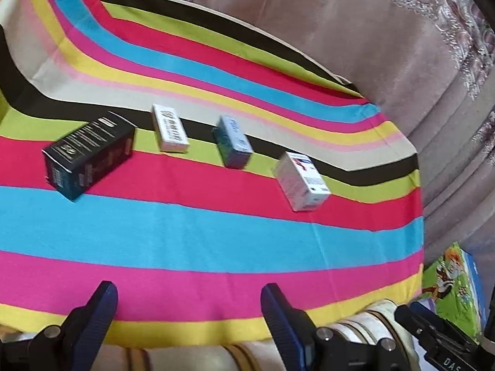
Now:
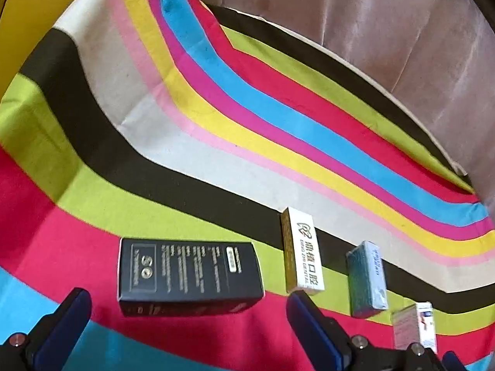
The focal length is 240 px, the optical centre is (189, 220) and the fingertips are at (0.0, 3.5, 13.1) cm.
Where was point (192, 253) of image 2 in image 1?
[86, 130]
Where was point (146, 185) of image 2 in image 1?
[52, 113]
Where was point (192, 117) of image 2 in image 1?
[81, 70]
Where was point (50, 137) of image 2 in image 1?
out of view
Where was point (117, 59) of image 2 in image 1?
[27, 36]
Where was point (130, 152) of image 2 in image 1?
[39, 96]
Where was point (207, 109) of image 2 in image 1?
[92, 63]
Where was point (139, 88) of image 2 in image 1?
[42, 54]
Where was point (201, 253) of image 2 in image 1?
[90, 127]
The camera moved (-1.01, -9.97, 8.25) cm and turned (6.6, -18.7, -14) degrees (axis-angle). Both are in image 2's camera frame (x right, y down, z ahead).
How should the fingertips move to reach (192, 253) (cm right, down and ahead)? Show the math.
In image 1: (86, 130)
Lens distortion: too large to triangulate
Depth ~ 13.8 cm
Right of the camera = (x - centre x) * depth / focal length = (192 - 189) * 13.8 / 240 = 0.2 cm
Down from the camera = (y - centre y) * depth / focal length = (253 - 220) * 13.8 / 240 = 1.9 cm
Offset = (right, down, depth) - fingertips = (0.2, 1.9, 13.8) - (0.0, 3.5, 13.1) = (0.2, -1.6, 0.7) cm
Between the fingers? maybe
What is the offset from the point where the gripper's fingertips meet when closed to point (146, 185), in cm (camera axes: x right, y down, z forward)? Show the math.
In image 1: (52, 113)
Lens distortion: too large to triangulate
Depth ~ 20.9 cm
Right of the camera = (x - centre x) * depth / focal length = (146 - 189) * 20.9 / 240 = -3.7 cm
Down from the camera = (y - centre y) * depth / focal length = (185 - 220) * 20.9 / 240 = -3.0 cm
Offset = (right, down, depth) - fingertips = (-3.7, -3.0, 20.9) - (0.0, 3.5, 13.1) = (-3.7, -6.5, 7.8) cm
Between the fingers? no
